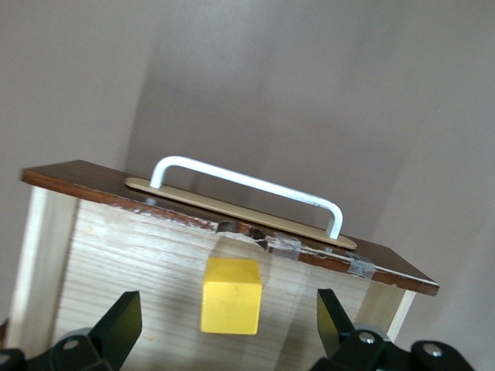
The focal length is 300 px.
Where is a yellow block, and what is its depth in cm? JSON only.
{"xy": [230, 304], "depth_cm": 24.8}
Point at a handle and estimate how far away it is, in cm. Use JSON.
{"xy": [181, 161], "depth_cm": 24.1}
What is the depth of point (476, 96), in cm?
38.0
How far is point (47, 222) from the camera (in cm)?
23.5
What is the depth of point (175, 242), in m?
0.288
